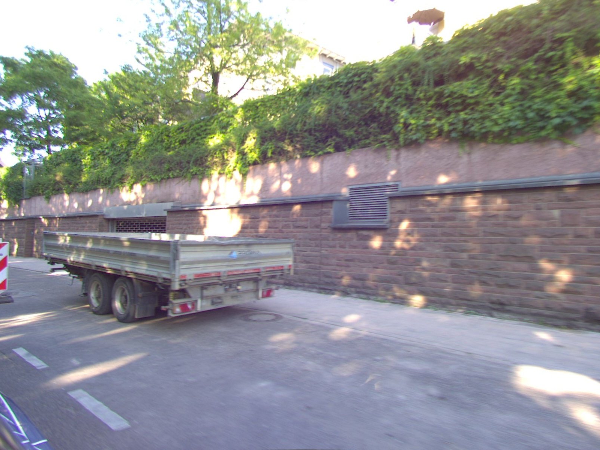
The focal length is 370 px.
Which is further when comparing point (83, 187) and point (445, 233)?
point (83, 187)

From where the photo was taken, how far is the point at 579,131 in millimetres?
6566

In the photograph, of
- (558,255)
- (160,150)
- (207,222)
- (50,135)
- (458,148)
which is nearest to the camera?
(558,255)

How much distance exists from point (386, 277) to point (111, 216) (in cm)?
1373

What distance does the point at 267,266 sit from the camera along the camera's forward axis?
648 centimetres

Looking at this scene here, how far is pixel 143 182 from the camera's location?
16.2 meters

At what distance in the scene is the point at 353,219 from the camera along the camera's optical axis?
961 cm

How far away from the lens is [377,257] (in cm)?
834

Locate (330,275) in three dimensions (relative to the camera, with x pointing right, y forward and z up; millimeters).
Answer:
(750, 9176, -1202)

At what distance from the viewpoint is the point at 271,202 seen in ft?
34.6

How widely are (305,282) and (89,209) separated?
577 inches

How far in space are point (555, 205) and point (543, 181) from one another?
43 cm

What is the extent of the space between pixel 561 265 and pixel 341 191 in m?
5.07

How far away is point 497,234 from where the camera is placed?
679 centimetres

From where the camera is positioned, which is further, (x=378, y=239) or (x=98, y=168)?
(x=98, y=168)

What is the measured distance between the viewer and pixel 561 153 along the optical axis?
22.0ft

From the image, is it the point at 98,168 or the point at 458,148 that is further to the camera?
the point at 98,168

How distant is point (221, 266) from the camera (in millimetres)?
5676

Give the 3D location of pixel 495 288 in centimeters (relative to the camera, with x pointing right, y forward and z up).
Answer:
(357, 678, -112)

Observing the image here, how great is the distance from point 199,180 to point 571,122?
11150 millimetres

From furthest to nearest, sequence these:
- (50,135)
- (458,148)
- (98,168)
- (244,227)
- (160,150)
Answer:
(50,135) > (98,168) > (160,150) > (244,227) > (458,148)

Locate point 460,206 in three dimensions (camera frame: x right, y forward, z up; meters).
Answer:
(3.15, 7.28, 0.34)

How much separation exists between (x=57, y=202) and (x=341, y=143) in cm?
1887
